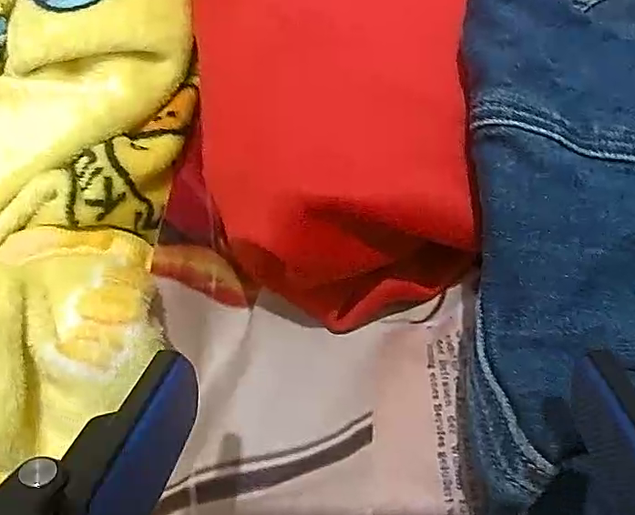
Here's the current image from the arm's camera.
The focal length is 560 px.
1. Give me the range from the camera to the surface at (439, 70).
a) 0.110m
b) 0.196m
b
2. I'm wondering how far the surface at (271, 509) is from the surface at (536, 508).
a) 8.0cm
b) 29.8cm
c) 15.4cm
a
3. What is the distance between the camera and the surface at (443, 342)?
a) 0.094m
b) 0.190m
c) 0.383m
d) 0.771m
b
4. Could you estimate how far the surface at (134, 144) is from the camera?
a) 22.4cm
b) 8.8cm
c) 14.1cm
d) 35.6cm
a
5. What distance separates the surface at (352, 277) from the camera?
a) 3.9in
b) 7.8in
b
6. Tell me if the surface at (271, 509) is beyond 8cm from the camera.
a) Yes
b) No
a
